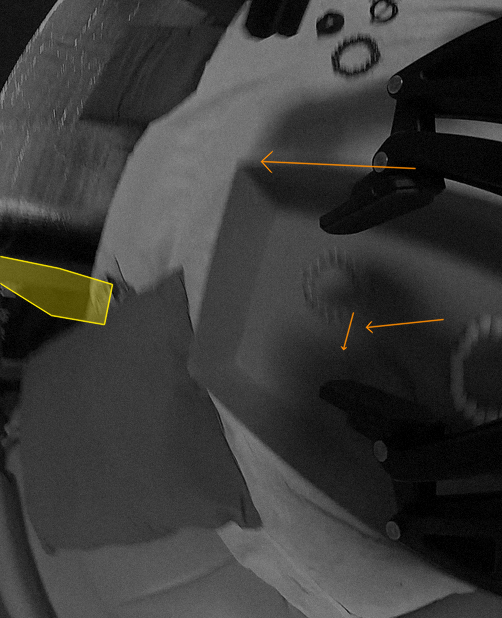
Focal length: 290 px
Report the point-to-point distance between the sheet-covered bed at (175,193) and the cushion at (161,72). Estimated: 0.49 m.
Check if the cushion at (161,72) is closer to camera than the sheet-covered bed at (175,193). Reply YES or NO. NO
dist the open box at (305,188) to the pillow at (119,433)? Around 0.33 m, point to point.
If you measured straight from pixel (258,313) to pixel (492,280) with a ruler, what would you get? It comes to 0.21 m.
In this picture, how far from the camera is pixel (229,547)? Looks like 0.28 m.
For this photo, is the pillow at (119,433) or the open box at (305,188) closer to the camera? I'd say the open box.
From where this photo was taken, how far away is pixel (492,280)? Pixel (492,280) sits about 0.13 m away.
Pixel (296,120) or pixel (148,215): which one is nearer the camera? Pixel (296,120), it seems.
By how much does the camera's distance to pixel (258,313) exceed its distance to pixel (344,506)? It's 0.14 m farther away.
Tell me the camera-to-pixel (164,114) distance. 0.63 m, roughly.
